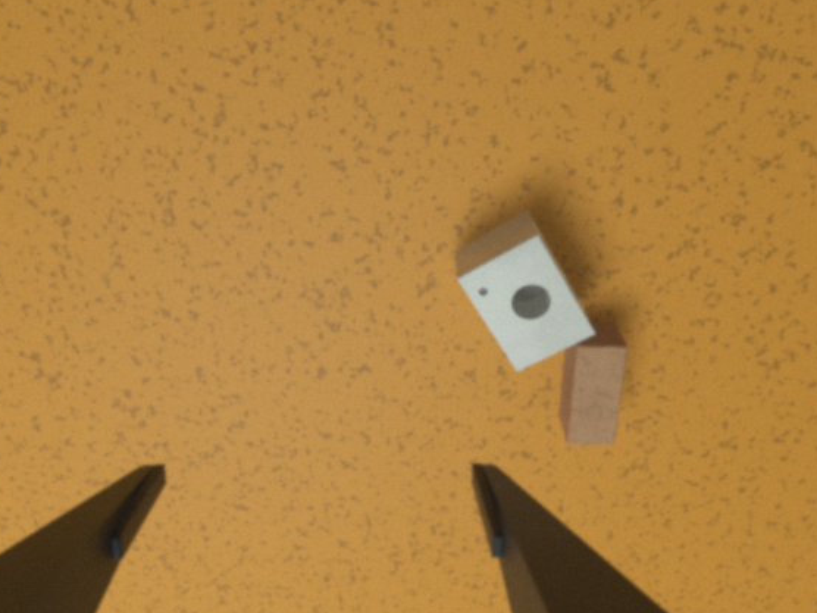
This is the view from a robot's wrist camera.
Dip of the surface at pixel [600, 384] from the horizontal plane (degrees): 0
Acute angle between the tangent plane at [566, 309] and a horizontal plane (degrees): 0
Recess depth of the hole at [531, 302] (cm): 2.2
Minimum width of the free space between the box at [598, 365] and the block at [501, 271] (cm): 0.7
